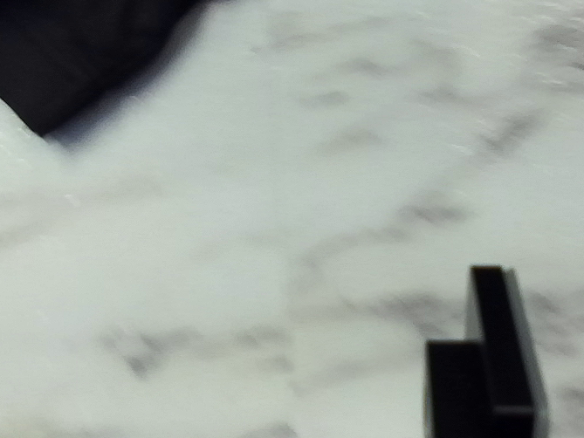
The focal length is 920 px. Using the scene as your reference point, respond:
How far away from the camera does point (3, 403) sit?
0.49 meters

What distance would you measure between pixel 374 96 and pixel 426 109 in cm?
2.6

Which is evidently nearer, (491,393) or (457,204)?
(491,393)

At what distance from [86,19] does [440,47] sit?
16.6cm

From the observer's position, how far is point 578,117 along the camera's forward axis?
1.472ft

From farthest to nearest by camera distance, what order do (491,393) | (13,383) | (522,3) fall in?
1. (13,383)
2. (522,3)
3. (491,393)

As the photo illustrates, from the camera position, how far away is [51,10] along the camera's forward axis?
446 mm

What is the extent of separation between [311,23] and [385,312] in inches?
5.86

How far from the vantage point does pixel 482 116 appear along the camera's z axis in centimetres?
45.0

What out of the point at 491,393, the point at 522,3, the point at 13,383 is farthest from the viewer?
the point at 13,383

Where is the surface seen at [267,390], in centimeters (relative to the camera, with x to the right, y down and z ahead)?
(-1.2, 9.1, 48.5)

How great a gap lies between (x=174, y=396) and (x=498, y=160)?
0.21 meters

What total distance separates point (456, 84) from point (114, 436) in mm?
255

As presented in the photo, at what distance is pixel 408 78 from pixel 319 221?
8.3 centimetres

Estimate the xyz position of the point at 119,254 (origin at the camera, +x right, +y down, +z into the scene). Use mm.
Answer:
(-85, 18, 471)

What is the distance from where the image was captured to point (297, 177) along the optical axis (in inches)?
18.13

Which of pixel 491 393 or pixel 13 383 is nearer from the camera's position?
pixel 491 393

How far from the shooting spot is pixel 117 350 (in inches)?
18.96

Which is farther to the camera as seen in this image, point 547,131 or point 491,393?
point 547,131

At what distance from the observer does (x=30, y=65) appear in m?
0.45

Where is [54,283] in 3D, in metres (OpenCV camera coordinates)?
(-0.117, 0.033, 0.475)

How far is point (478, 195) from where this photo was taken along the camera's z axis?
18.06 inches

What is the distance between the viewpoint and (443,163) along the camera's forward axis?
456 millimetres
